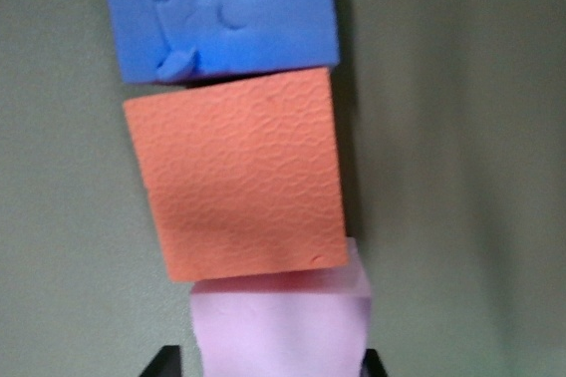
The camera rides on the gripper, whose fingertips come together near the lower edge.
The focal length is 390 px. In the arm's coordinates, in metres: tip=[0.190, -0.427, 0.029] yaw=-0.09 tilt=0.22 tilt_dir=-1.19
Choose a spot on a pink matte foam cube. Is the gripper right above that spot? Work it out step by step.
Pink matte foam cube: at (278, 357)
Going straight down, the gripper lands at: (269, 375)
Error right in the image ≈ 0.003 m
Error up in the image ≈ 0.025 m
Image right, in the arm's axes = (cos(yaw), sin(yaw)) = (cos(-0.09), sin(-0.09)) = (0.996, -0.090)
Image up, in the arm's axes = (-sin(yaw), cos(yaw)) = (0.090, 0.996)
Move = error right × image right + error up × image up = 0.003 × (0.996, -0.090) + 0.025 × (0.090, 0.996) = (0.005, 0.025) m
Goal = tip + move = (0.190, -0.427) + (0.005, 0.025) = (0.195, -0.402) m
Distance to move = √(0.005² + 0.025²) = 0.025 m
Lined up (within 0.02 m)? 0.025 ≥ 0.02, so no
